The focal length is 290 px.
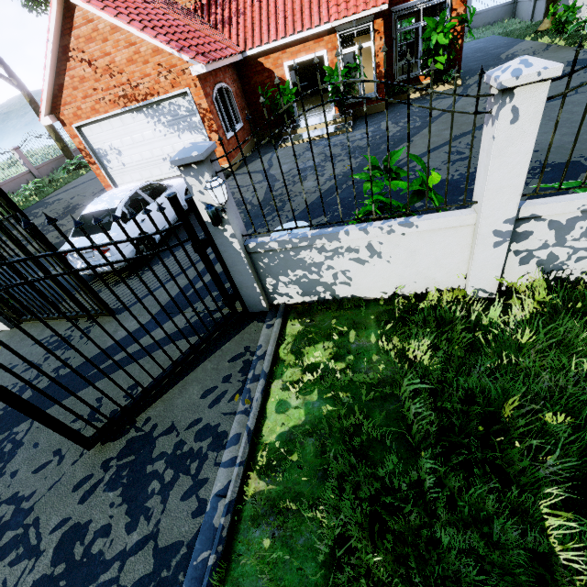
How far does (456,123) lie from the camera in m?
9.20

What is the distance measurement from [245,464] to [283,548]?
32.3 inches

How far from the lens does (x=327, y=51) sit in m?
11.4

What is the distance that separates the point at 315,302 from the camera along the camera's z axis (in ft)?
15.7

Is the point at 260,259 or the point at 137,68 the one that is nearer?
the point at 260,259

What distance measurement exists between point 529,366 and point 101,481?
486 centimetres

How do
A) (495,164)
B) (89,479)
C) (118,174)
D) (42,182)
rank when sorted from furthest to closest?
(42,182) > (118,174) > (89,479) > (495,164)

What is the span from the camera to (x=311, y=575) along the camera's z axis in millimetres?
2416

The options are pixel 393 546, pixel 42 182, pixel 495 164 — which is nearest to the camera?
pixel 393 546

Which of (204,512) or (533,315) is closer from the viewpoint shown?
(204,512)

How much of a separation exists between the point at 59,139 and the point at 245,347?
24.4 m

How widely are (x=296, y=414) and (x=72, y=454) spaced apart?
2979mm

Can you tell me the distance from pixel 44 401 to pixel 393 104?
15.5 metres

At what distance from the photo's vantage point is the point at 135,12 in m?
9.25

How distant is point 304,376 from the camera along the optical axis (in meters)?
3.76

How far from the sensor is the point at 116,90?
10000 mm

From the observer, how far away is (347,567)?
240cm

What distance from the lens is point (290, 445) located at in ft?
10.6

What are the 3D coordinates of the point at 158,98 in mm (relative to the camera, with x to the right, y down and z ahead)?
(-4581, -6599, 9938)

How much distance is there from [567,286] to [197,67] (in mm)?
10677

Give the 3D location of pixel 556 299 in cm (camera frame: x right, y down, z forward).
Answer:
(291, 7, 325)

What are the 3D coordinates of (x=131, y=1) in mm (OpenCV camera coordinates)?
(-5481, -9891, 9938)

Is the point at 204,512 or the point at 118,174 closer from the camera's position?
the point at 204,512
